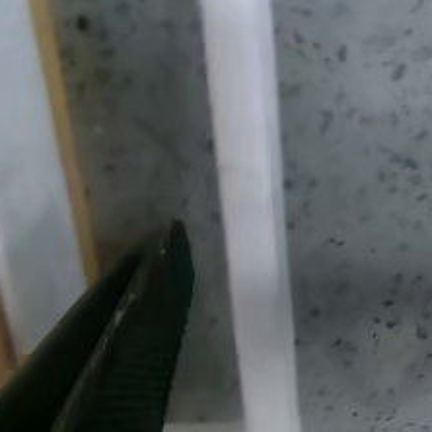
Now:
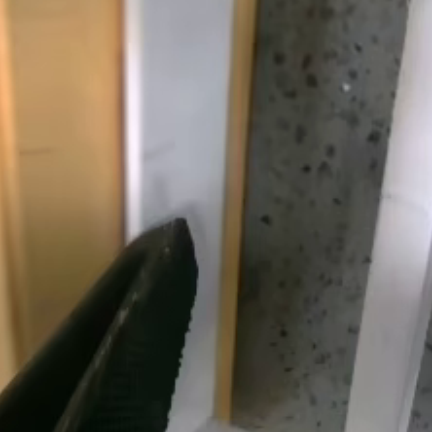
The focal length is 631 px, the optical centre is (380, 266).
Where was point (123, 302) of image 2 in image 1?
on the gripper
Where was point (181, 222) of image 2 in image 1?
on the gripper
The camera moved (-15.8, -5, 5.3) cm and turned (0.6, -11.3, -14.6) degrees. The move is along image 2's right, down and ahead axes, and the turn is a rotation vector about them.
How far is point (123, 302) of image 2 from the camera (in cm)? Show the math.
Match in image 1: it moves with the camera, so can't triangulate
Depth ≈ 9.4 cm
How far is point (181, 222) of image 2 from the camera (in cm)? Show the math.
Match in image 1: it moves with the camera, so can't triangulate
Depth ≈ 11.7 cm
